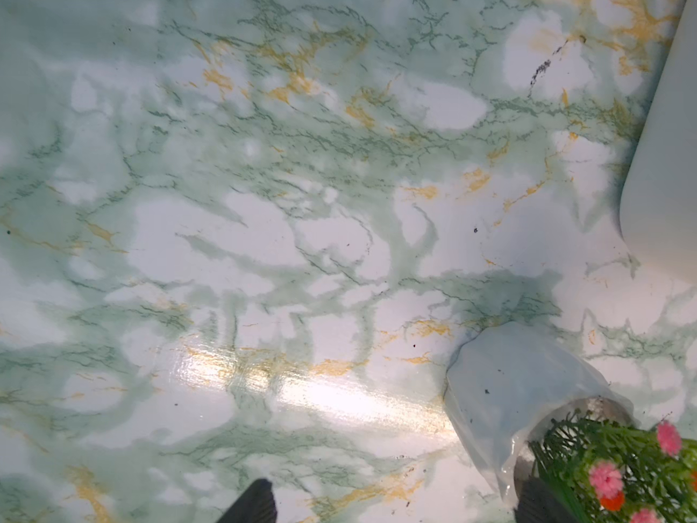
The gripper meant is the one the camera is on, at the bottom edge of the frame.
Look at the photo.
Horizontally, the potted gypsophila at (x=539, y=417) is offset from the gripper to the right.
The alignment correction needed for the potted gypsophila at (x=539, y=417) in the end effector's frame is 0.073 m right and 0.042 m down.
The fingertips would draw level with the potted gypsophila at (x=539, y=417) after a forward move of 0.070 m.
